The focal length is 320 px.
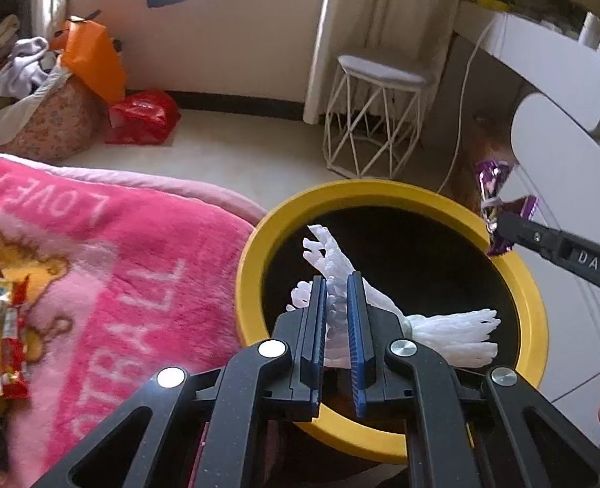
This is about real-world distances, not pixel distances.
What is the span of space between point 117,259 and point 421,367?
0.277 meters

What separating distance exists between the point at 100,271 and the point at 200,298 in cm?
10.6

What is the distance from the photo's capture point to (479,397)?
0.065m

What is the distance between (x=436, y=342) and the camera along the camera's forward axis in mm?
152

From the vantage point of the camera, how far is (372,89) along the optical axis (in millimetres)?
1006

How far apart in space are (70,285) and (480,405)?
307 millimetres

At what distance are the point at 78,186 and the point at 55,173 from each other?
0.242ft

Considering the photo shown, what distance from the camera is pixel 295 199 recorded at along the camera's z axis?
301 millimetres

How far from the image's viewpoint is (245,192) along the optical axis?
1.105 m

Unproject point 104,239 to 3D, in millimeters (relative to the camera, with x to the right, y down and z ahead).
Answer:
(-191, 0, 275)

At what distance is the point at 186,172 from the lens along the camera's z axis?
115.0 cm

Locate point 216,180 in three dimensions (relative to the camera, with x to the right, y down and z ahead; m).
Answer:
(-0.305, -0.224, 1.134)

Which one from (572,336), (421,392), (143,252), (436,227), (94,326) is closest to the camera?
(421,392)

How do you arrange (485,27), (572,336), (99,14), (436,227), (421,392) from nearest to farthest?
(421,392) < (436,227) < (572,336) < (485,27) < (99,14)

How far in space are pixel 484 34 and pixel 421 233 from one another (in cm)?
84.1

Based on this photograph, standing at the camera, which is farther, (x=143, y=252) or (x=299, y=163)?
(x=299, y=163)

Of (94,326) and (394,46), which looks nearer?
(94,326)

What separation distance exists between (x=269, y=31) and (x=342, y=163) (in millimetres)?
659

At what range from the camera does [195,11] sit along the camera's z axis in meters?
1.087

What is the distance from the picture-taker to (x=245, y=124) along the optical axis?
55.69 inches

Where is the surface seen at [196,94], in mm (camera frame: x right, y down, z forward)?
(-525, -713, 1408)

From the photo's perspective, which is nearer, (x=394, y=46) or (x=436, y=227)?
(x=436, y=227)

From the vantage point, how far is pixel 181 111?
1.457m
